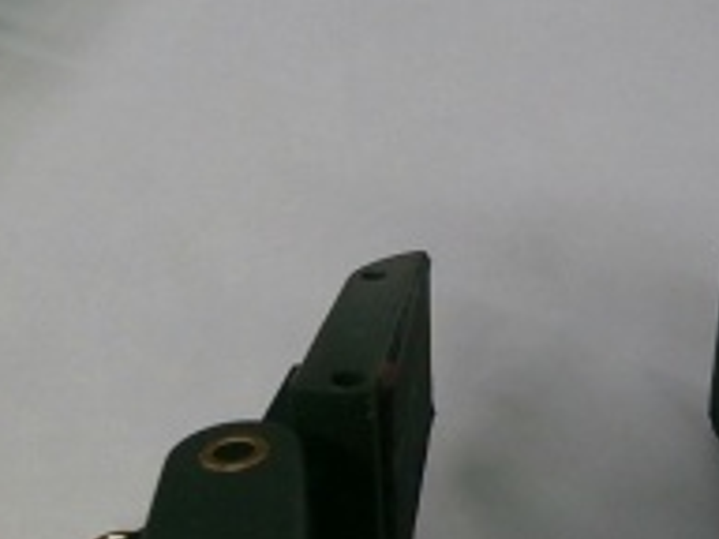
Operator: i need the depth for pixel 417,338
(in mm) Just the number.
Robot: 90
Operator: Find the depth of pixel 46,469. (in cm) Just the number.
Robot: 13.3
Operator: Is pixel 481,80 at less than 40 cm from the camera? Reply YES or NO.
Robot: YES
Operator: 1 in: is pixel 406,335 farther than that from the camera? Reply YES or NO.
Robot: YES
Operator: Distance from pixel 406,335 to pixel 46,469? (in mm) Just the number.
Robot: 76
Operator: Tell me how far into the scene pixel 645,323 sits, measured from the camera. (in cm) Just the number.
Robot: 11.7
